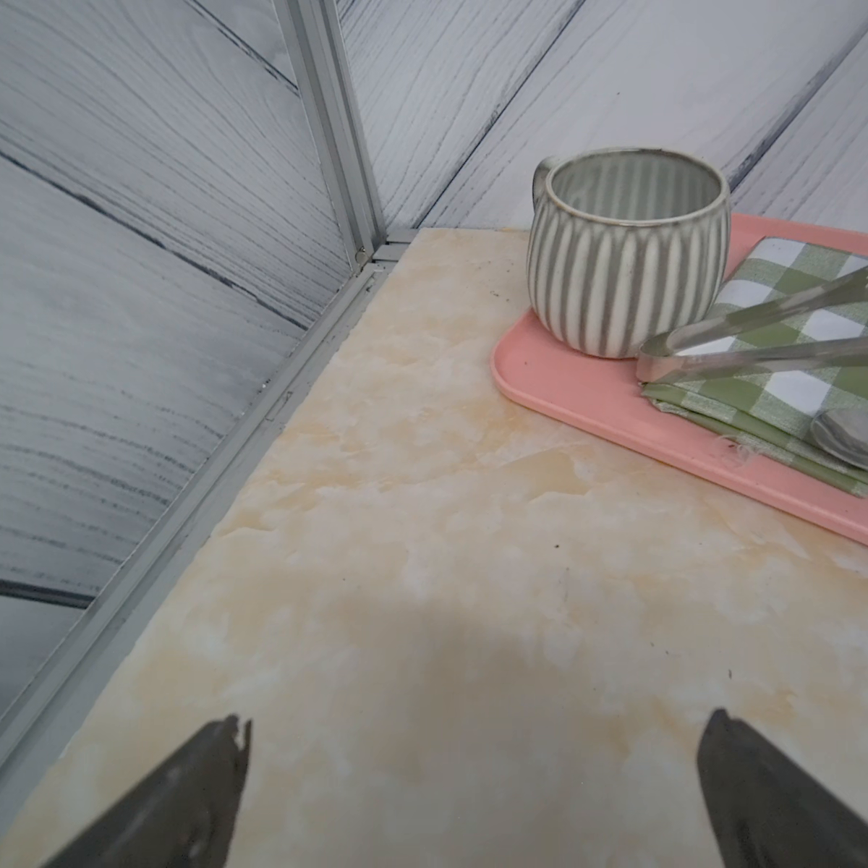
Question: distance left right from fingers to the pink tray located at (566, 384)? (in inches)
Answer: 2.2 to the right

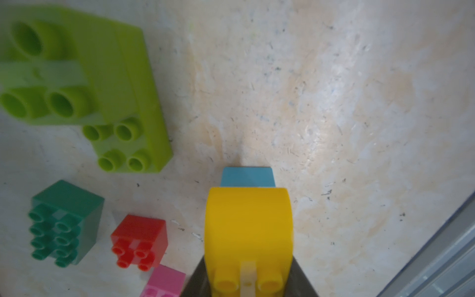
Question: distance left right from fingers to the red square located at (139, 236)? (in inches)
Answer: 3.0 to the left

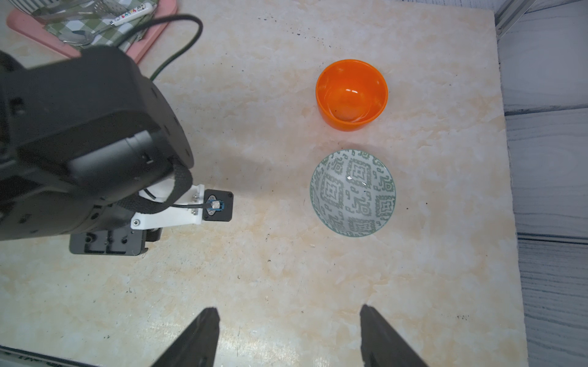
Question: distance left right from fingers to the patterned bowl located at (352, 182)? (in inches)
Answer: 3.6 to the right

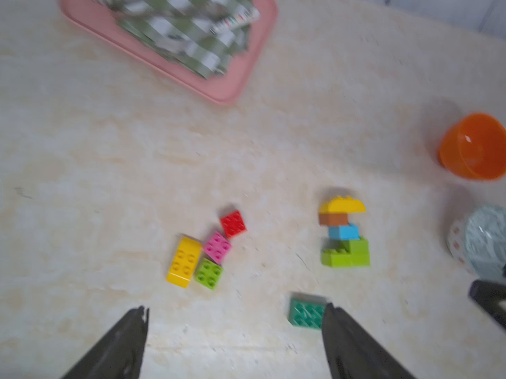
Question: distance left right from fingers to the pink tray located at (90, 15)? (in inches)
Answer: 8.5 to the left

